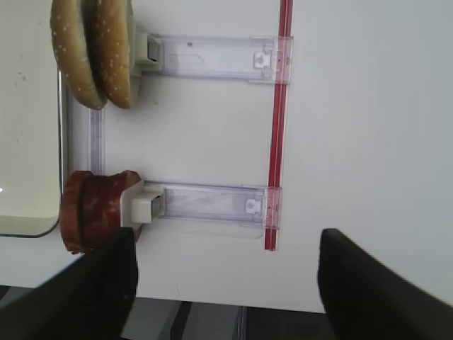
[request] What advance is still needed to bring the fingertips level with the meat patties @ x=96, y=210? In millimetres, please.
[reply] Approx. 134 millimetres.
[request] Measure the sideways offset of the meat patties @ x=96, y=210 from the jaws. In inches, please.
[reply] Around 4 inches left.
